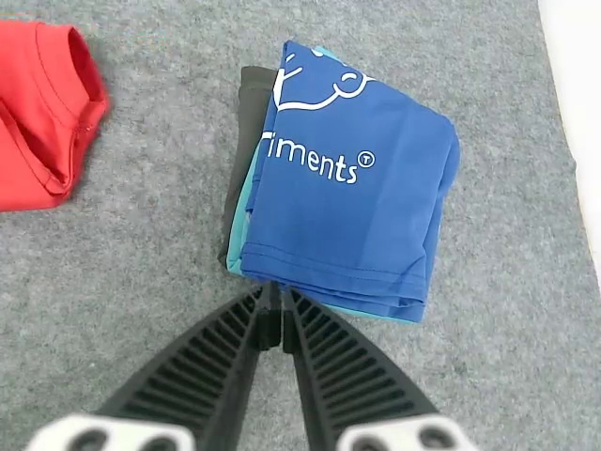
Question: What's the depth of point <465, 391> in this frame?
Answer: ~14.1 inches.

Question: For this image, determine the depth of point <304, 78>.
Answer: ~11.4 inches.

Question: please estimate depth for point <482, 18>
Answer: ~18.6 inches.

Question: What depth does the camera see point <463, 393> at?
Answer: ~14.1 inches.

